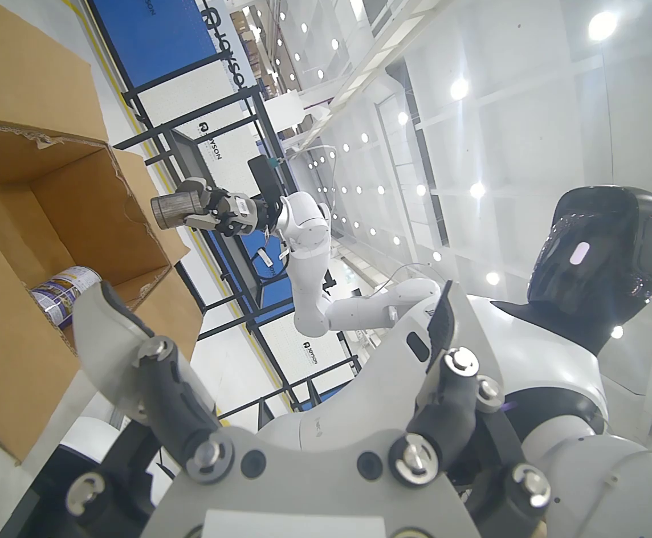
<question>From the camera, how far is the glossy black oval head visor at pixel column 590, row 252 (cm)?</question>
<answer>The glossy black oval head visor at pixel column 590, row 252 sits about 40.9 cm away.</answer>
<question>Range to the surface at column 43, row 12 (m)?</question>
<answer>I'd estimate 1.567 m.</answer>
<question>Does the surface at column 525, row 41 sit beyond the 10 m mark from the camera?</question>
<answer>no</answer>
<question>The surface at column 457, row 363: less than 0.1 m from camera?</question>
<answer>yes</answer>
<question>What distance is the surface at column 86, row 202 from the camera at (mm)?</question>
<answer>Looks like 431 mm.</answer>
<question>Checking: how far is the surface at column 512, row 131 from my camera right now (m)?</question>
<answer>I'd say 4.516 m.</answer>
